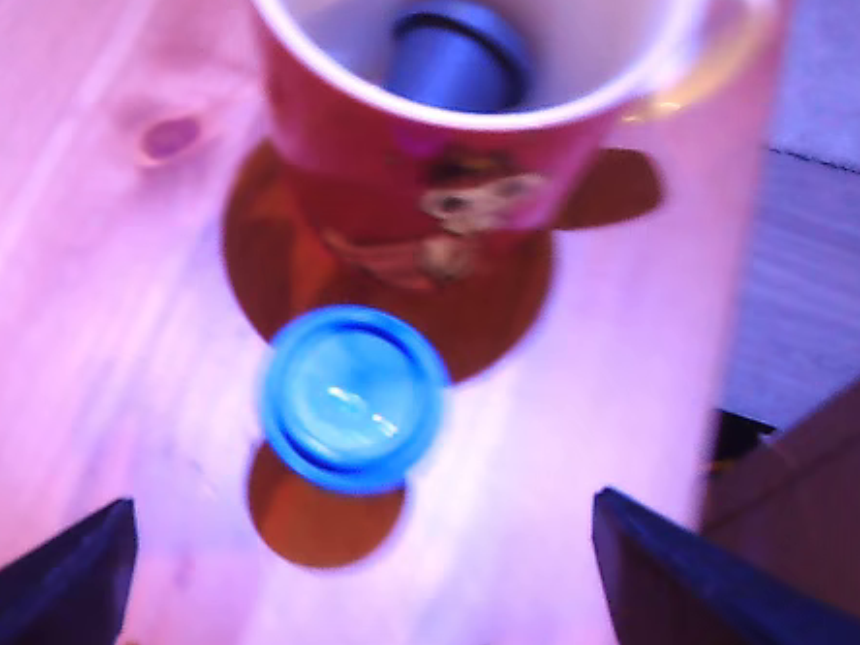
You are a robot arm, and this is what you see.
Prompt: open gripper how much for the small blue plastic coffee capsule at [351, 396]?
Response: 3 cm

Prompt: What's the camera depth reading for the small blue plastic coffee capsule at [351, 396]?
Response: 16 cm

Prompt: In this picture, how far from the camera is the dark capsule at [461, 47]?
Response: 20 cm

